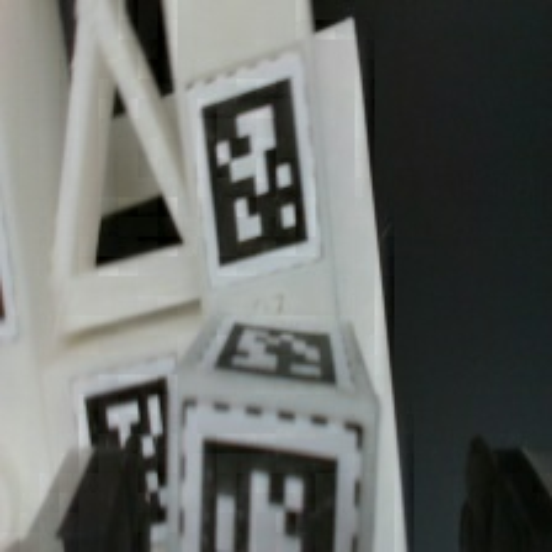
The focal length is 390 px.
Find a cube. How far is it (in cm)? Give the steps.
Location: (277, 427)
Edges: (181, 433), (375, 433)
Size in pixels = 375 - 181 = 194 px
Real size ~ 3.1 cm
Depth = focal length * real size / size in pixels = 390 * 3.1 / 194 = 6.2 cm
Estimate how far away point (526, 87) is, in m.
0.172
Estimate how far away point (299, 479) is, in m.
0.062
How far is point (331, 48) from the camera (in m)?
0.150
